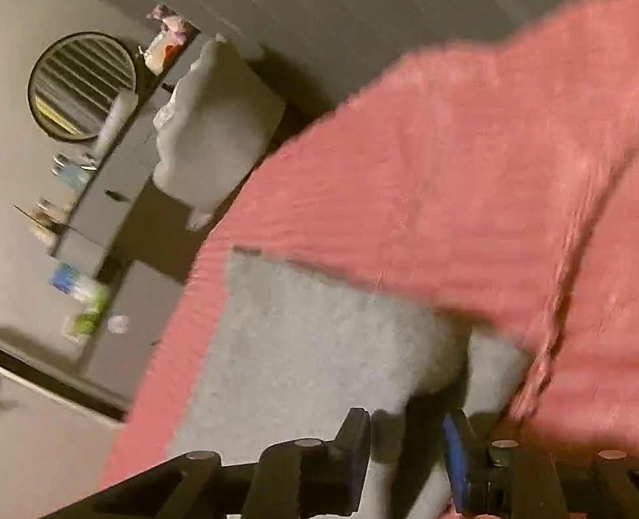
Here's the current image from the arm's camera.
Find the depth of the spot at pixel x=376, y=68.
1.334 m
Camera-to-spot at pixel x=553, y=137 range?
0.217 m
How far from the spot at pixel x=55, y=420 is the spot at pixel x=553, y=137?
2.112 m
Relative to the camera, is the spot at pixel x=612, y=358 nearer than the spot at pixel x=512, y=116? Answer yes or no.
yes
